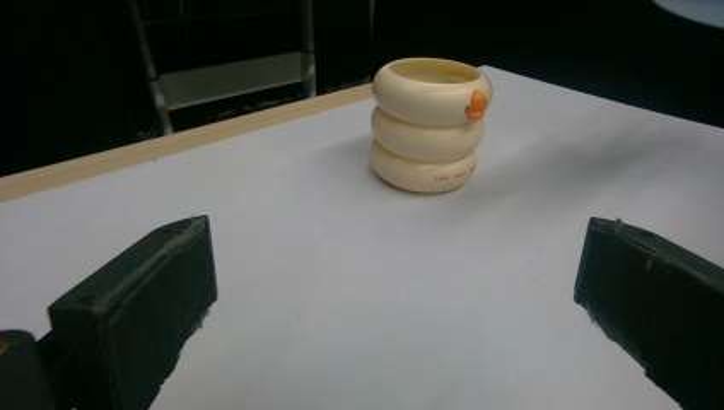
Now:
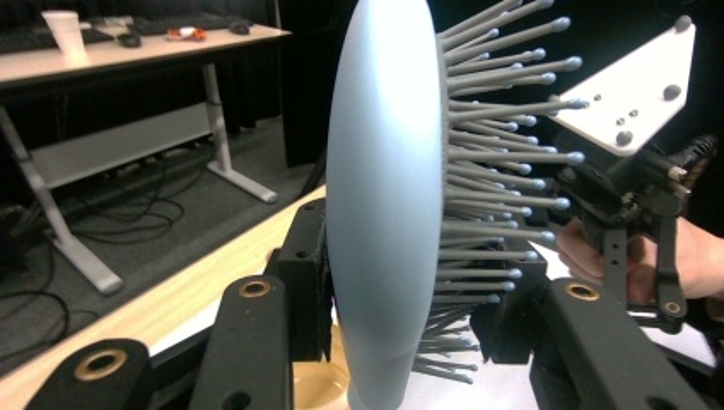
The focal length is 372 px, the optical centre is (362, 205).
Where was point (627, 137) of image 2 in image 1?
out of view
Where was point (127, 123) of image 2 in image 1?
[233, 61]
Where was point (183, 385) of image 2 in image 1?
on the gripper
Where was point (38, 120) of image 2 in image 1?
[165, 50]
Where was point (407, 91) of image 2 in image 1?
out of view
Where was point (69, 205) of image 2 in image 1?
hidden
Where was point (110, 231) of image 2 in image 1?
hidden
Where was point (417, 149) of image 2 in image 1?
out of view
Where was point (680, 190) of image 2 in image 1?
out of view
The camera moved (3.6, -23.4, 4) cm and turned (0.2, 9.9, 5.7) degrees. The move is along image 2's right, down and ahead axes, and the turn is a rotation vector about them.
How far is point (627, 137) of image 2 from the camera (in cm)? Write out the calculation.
Same point in image 1: out of view, so can't triangulate
Estimated depth ~ 18.1 cm
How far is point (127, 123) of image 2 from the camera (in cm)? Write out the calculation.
Same point in image 1: (233, 61)
Lens distortion: small
Corrected for the turn = (233, 61) rotated by (-0.2, -9.9, -5.7) degrees = (141, 68)
Shift in y = 68 - 123 = -55 px
Pixels from centre = 68 - 205 = -137 px
Depth = (focal length * move down - pixels from centre * move ahead) / shift = (372 * (-23.4) - (-137) * 4) / (-55) = (-8704.8 - (-548)) / (-55) = -8156.8 / (-55) = 148.3 cm
